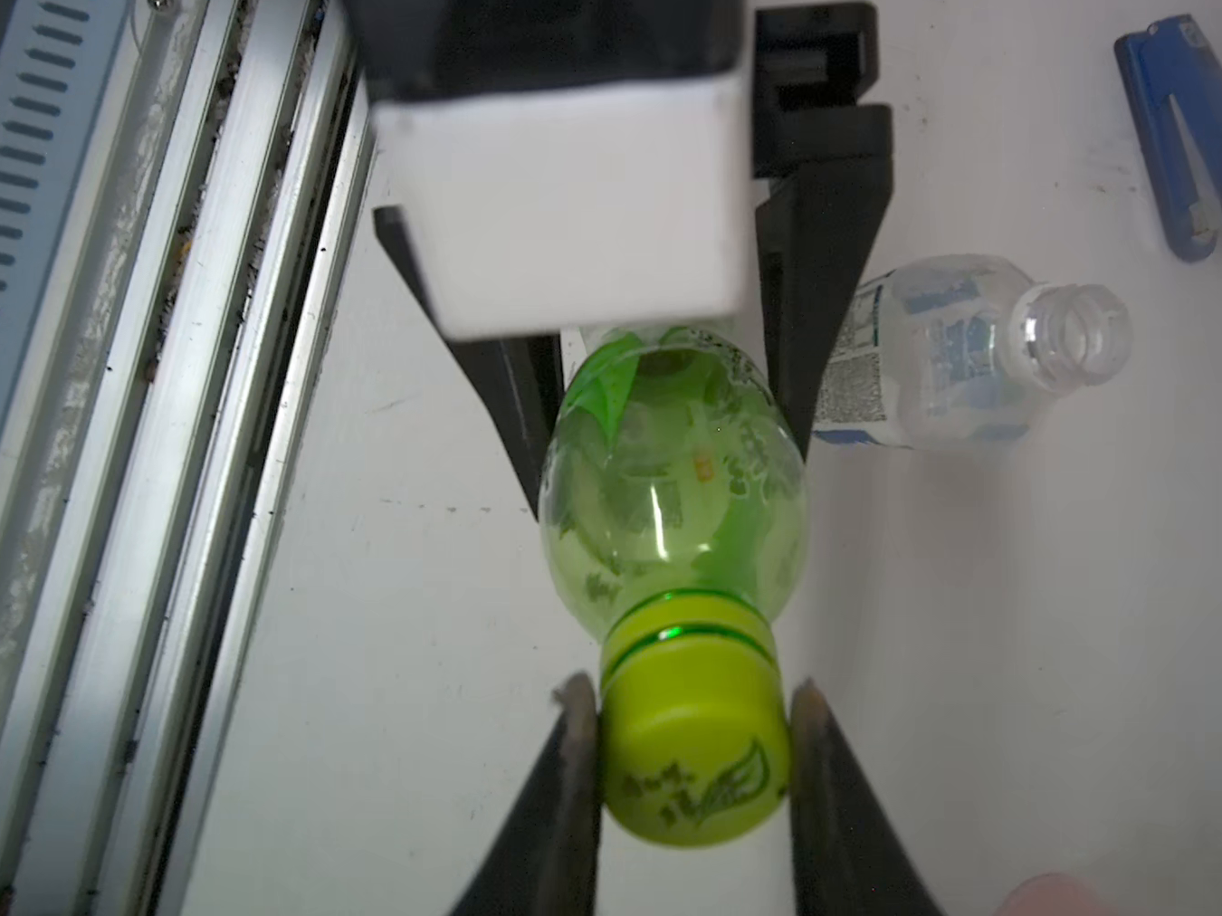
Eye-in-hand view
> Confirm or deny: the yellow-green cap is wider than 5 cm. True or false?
false
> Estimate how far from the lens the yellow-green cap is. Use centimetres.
Close to 7.8 cm.
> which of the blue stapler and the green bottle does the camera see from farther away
I think the blue stapler.
